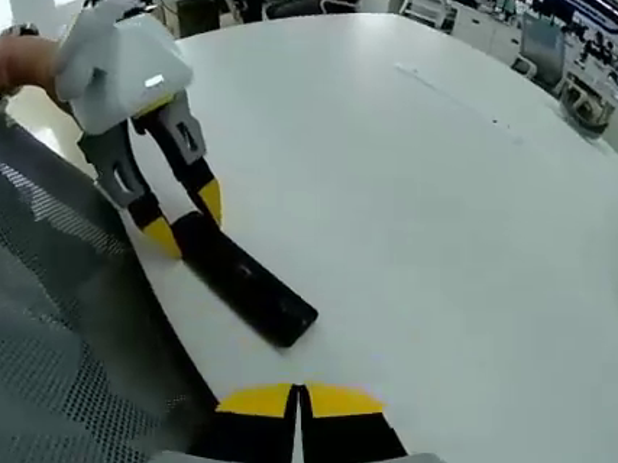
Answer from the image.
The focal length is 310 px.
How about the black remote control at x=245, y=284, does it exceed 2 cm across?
Yes.
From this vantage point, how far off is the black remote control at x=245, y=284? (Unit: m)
Close to 0.233 m.
